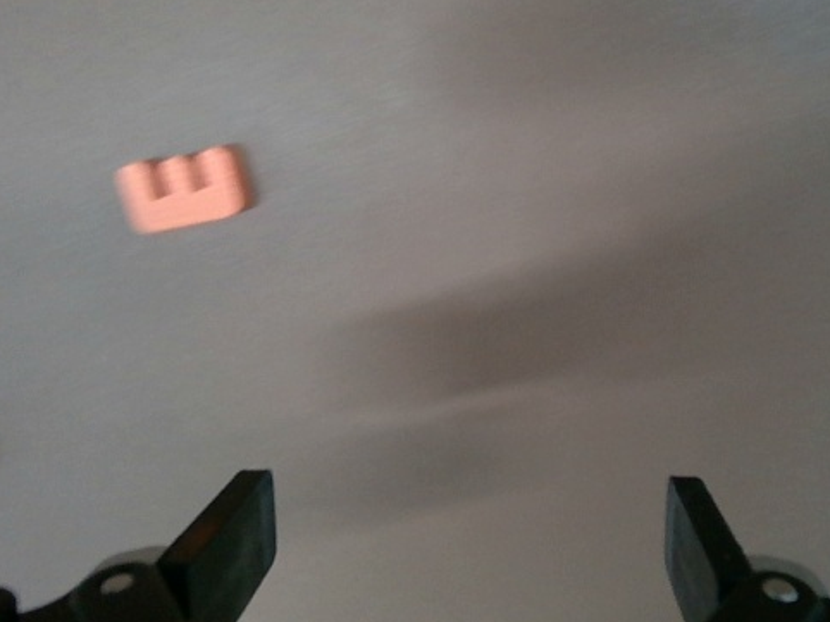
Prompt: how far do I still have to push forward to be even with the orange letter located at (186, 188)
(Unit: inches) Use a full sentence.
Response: The axial distance from the jaws to the orange letter located at (186, 188) is 1.3 inches.

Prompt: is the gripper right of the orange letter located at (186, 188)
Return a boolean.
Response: True

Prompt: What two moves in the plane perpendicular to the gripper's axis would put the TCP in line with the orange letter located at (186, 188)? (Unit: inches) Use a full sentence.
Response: The alignment correction needed for the orange letter located at (186, 188) in the end effector's frame is 3.3 inches left and 3.1 inches up.

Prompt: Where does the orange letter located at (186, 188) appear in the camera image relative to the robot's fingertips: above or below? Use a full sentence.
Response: The orange letter located at (186, 188) appears above the robot's fingertips in the camera image.

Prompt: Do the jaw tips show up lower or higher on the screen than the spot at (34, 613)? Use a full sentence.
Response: In the shot, the jaw tips appear higher than the spot at (34, 613).

